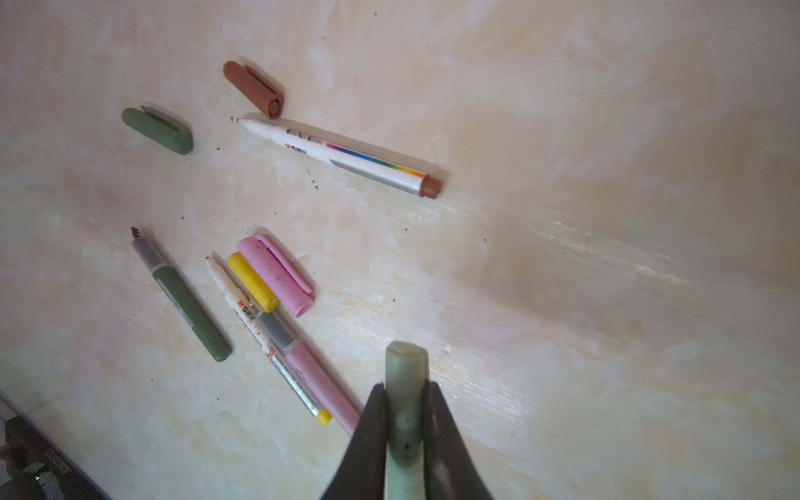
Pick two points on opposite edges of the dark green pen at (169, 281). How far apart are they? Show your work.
Physical size ~ 12.1 cm
Opposite edges: (131, 230), (226, 357)
Size in the image = sqrt((226 - 131)**2 + (357 - 230)**2) = 159 px
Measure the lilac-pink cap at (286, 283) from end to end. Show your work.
Physical size ~ 5.7 cm
Opposite edges: (248, 237), (308, 309)
Size in the image = sqrt((308 - 248)**2 + (309 - 237)**2) = 94 px
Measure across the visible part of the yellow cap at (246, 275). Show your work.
Physical size ~ 4.2 cm
Opposite edges: (230, 256), (274, 309)
Size in the image = sqrt((274 - 230)**2 + (309 - 256)**2) = 69 px
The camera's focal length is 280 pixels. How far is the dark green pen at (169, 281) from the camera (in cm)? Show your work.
Depth = focal length * physical size / size in the image = 280 * 12.1 / 159 = 21.3 cm
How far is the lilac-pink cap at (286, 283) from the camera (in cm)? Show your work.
Depth = focal length * physical size / size in the image = 280 * 5.7 / 94 = 17.0 cm
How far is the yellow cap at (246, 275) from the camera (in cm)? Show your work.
Depth = focal length * physical size / size in the image = 280 * 4.2 / 69 = 17.0 cm
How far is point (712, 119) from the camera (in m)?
0.102
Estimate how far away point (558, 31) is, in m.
0.115
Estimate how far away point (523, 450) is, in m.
0.137
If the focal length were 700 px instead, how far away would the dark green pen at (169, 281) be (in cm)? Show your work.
Depth = focal length * physical size / size in the image = 700 * 12.1 / 159 = 53.3 cm
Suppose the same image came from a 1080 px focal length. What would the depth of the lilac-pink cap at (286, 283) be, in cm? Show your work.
Depth = focal length * physical size / size in the image = 1080 * 5.7 / 94 = 65.5 cm
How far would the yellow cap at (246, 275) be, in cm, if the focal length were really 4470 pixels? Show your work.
Depth = focal length * physical size / size in the image = 4470 * 4.2 / 69 = 272.1 cm
